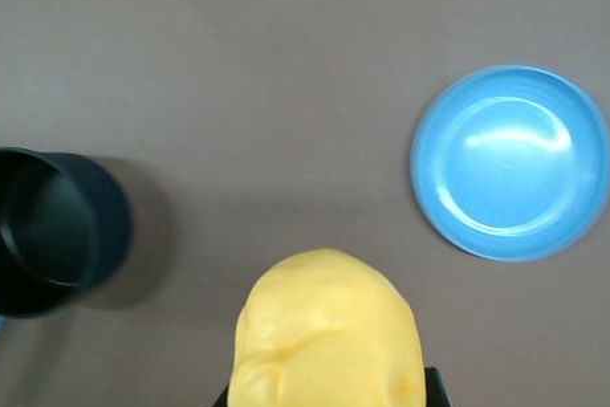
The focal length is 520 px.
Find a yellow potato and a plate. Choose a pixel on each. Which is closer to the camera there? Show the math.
Yellow potato: at (328, 389), depth: about 11.5 cm
Plate: at (513, 149), depth: about 53.3 cm
Depths: 11.5 < 53.3
Answer: yellow potato
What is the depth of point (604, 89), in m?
0.53
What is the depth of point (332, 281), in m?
0.13
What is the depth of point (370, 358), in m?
0.12
